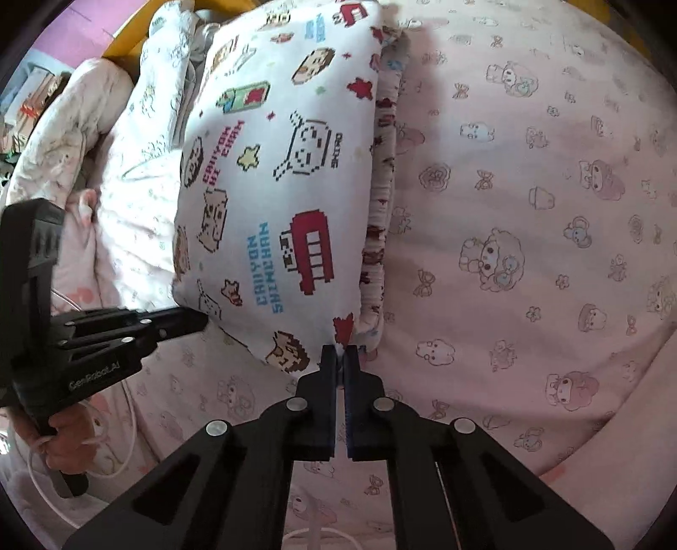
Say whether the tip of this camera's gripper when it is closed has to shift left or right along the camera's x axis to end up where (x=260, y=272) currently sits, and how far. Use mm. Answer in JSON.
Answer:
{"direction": "left", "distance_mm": 39}

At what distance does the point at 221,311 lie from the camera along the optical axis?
141 mm

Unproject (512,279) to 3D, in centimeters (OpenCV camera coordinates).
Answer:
(9.9, -0.3, 12.5)

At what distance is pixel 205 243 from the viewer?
134mm

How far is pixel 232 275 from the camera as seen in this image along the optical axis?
131 millimetres

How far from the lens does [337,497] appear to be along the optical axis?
0.150 meters

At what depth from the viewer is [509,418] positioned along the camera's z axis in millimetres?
116

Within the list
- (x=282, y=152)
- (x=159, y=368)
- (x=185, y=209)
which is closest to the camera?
(x=282, y=152)

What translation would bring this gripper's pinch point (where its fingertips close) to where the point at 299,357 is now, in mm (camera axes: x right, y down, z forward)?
(-22, 2, 2)

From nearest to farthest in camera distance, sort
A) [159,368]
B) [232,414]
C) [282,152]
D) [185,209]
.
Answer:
[282,152]
[185,209]
[232,414]
[159,368]

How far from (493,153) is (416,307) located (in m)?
0.111

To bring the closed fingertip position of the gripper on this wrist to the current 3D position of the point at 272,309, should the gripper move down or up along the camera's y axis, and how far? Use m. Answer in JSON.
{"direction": "up", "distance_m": 0.024}

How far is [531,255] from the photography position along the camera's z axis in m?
0.120

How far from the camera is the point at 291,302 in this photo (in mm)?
122

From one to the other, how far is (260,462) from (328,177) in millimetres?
113

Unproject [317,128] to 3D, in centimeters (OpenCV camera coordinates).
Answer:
(-1.0, -7.5, 11.0)

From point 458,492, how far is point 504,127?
0.633 feet

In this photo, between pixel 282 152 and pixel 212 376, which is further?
pixel 212 376

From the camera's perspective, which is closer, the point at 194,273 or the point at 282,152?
the point at 282,152

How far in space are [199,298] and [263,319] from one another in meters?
0.052

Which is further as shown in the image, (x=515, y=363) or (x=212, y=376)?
(x=212, y=376)

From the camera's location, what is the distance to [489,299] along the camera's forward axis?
130 millimetres

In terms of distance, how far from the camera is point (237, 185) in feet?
0.398

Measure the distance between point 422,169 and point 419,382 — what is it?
0.128m

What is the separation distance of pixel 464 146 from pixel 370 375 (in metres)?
0.145

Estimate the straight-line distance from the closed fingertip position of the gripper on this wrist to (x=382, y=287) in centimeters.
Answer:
4.4

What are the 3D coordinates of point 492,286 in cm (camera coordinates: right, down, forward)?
(8.7, 0.1, 13.0)
